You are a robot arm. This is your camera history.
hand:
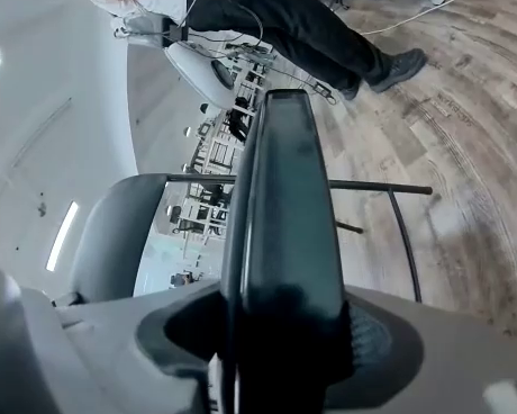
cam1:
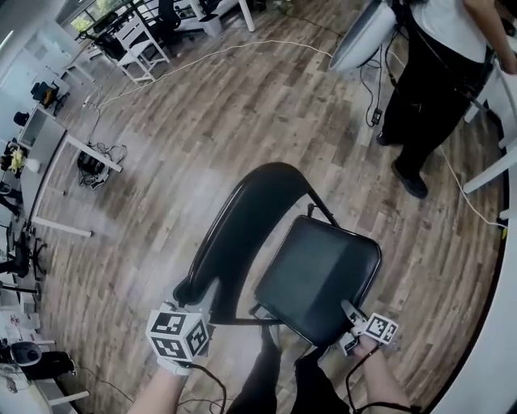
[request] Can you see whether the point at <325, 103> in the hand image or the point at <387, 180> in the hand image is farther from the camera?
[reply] The point at <325, 103> in the hand image
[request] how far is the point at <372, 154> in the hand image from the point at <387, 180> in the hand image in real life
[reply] 16.0 cm
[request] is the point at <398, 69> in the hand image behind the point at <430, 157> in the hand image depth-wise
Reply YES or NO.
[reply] YES
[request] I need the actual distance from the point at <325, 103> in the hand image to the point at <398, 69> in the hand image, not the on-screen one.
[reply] 65.3 cm
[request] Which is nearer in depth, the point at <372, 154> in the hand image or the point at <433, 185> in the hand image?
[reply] The point at <433, 185> in the hand image
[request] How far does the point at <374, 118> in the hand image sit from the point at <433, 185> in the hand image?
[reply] 45.9 cm
